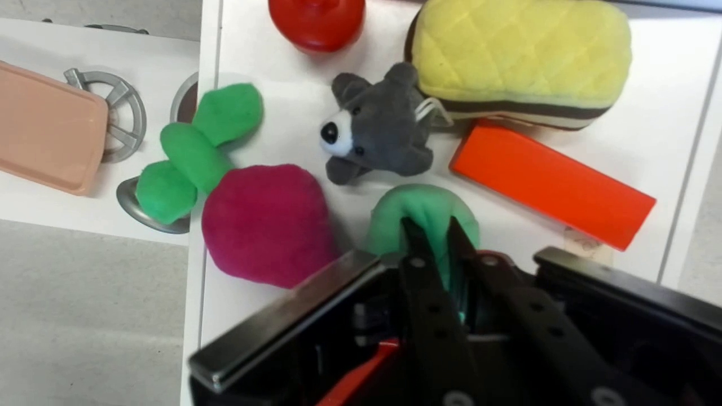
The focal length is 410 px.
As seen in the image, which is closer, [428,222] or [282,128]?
[428,222]

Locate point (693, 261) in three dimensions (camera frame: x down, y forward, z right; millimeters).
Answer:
(149, 1051, 844)

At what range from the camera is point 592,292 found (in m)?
0.112

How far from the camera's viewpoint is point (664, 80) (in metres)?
0.199

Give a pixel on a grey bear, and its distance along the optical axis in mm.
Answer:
[384,126], 160 mm

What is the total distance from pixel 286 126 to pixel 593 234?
0.528 ft

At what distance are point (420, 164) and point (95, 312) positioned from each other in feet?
4.330

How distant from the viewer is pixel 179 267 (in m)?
1.138

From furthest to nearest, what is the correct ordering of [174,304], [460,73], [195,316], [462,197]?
[174,304] > [195,316] > [462,197] > [460,73]

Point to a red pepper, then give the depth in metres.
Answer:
(318, 20), 0.162 metres

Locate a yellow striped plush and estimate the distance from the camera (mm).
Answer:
(522, 53), 156 mm

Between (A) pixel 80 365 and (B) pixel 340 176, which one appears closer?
(B) pixel 340 176

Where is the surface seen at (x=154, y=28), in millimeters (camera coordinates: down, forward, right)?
(-449, 1063, -530)

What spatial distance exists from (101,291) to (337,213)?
3.977 feet

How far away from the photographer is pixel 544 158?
19.5cm

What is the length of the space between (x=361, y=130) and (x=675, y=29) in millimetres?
160

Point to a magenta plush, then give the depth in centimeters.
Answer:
(271, 226), 18.3 centimeters

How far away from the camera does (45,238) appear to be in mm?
1153

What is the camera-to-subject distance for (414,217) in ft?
0.550

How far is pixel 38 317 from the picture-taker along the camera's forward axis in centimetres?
119.2

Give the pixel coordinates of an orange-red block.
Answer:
(553,183)

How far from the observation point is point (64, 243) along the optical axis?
115.2cm
